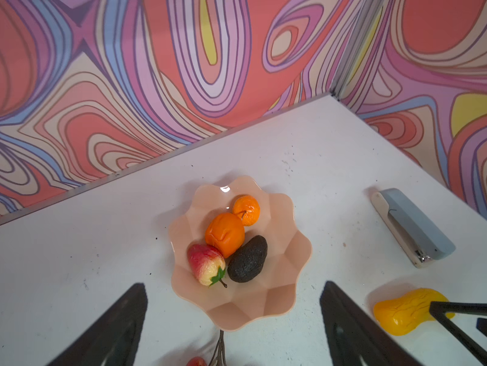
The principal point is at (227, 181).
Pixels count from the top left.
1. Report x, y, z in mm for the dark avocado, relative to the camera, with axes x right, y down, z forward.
31, 130, 357
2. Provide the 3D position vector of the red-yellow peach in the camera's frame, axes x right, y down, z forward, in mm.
-39, 128, 336
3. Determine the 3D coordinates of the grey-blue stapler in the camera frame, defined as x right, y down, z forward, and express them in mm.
352, 88, 398
